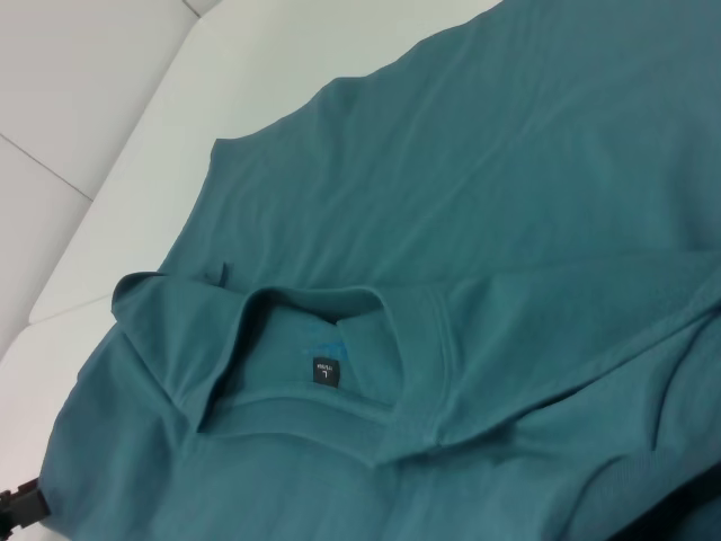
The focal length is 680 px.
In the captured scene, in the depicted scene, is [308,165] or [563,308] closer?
[563,308]

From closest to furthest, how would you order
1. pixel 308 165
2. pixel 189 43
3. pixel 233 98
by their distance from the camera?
pixel 308 165, pixel 233 98, pixel 189 43

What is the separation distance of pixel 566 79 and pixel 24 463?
1.719 ft

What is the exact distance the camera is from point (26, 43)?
2.896 feet

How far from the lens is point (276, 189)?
1.840 feet

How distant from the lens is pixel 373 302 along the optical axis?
0.382 m

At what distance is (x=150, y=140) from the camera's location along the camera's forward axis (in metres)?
0.906

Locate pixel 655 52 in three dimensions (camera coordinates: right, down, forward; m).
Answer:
(0.148, -0.114, 0.354)

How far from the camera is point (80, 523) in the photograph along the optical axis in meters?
0.454

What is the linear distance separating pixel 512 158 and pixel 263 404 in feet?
0.655

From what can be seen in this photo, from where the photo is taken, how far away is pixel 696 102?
31.7 cm

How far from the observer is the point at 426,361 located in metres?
0.329

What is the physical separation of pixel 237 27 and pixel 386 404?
2.442 ft

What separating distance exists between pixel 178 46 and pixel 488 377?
93.6 centimetres

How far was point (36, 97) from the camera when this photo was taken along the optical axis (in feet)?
2.912

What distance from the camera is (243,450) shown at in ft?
1.264

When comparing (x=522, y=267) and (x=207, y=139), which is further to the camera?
(x=207, y=139)

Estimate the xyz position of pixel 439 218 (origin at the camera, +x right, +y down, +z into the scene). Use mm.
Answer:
(42, -32, 392)

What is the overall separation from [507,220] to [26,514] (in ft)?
1.235

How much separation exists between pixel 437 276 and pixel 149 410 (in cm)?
23.7

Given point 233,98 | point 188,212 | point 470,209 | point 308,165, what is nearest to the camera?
point 470,209

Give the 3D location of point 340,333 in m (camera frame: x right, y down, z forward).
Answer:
(-0.015, 0.034, 0.388)

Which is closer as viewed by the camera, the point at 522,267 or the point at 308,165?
the point at 522,267
